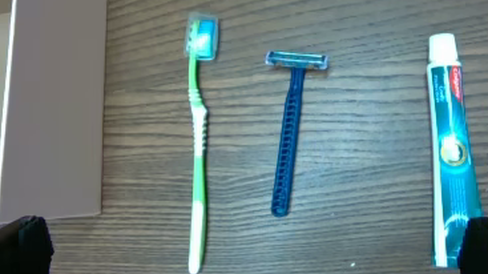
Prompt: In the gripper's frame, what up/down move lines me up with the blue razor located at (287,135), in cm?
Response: down: 8.6

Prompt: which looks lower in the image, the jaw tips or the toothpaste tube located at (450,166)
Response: The jaw tips.

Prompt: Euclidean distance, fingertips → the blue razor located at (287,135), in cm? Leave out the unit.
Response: 20.9

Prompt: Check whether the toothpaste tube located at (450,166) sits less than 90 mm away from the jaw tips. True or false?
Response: False.

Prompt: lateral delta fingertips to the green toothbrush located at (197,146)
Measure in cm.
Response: left: 3.9

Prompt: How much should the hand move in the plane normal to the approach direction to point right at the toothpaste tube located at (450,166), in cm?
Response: right: 12.2 / down: 8.4

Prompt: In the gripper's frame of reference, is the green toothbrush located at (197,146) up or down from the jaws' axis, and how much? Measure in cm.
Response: down: 10.1

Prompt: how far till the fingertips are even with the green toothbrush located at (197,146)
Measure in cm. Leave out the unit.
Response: 19.6

